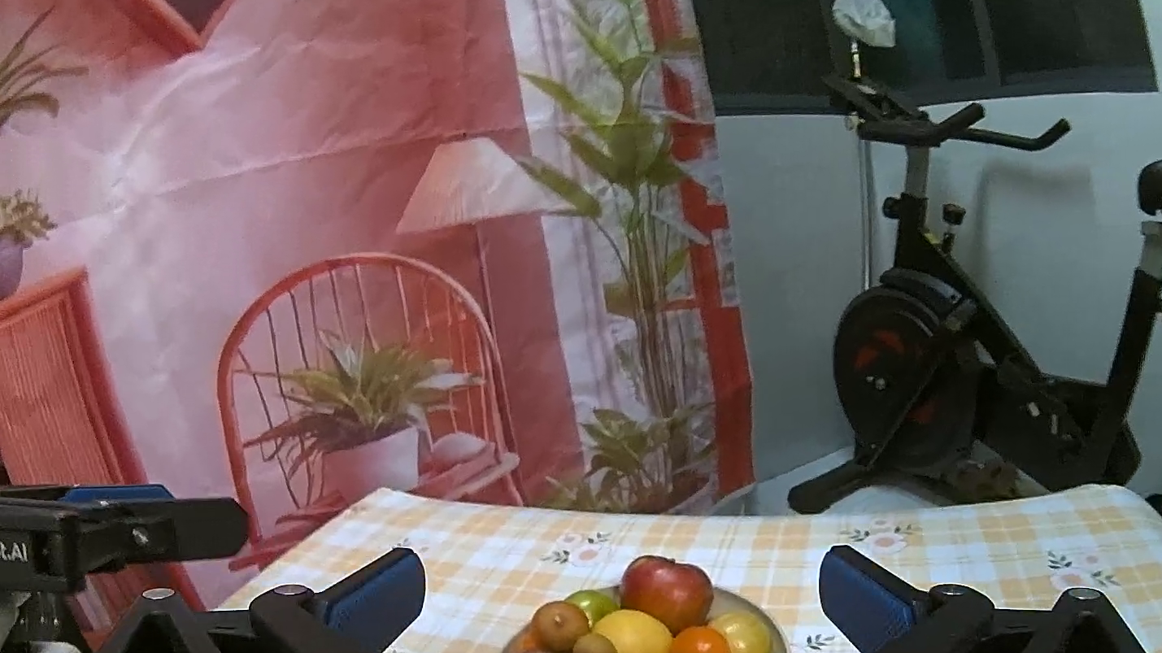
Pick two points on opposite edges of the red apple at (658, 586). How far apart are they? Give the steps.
Actual size ≈ 6.4 cm
Opposite edges: (626, 569), (708, 613)
Apparent size = sqrt((708 - 626)^2 + (613 - 569)^2) = 93 px
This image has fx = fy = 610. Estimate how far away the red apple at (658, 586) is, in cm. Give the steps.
Depth = focal length * actual size / apparent size = 610 * 6.4 / 93 = 42.0 cm
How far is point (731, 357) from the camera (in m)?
1.14
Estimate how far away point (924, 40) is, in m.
1.37
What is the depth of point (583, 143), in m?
0.89
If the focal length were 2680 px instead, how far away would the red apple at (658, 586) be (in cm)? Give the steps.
Depth = focal length * actual size / apparent size = 2680 * 6.4 / 93 = 184.4 cm
